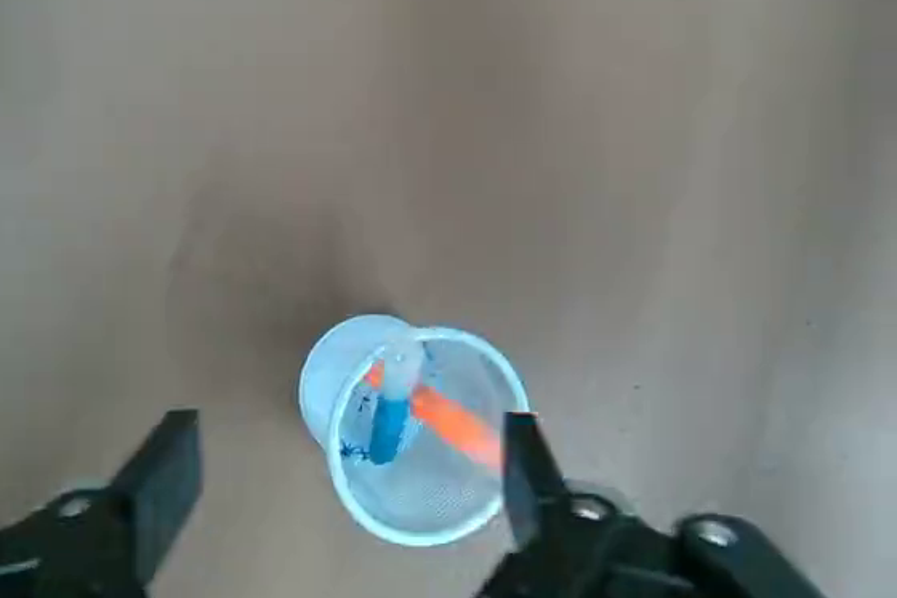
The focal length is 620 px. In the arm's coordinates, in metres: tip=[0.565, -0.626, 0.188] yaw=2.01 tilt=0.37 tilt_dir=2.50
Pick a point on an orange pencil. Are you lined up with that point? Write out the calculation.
Orange pencil: pixel (460, 428)
Going straight down, the gripper lands at: (263, 338)
Error right in the image ≈ 0.084 m
Error up in the image ≈ -0.037 m
Image right, in the arm's axes = (cos(yaw), sin(yaw)) = (cos(2.01), sin(2.01)) = (-0.425, 0.905)
Image up, in the arm's axes = (-sin(yaw), cos(yaw)) = (-0.905, -0.425)
Move = error right × image right + error up × image up = 0.084 × (-0.425, 0.905) + (-0.037) × (-0.905, -0.425) = (-0.002, 0.092) m
Goal = tip + move = (0.565, -0.626) + (-0.002, 0.092) = (0.563, -0.534) m
Length of the move = √((-0.002)² + 0.092²) = 0.092 m
Lined up (within 0.02 m)? 0.092 ≥ 0.02, so no
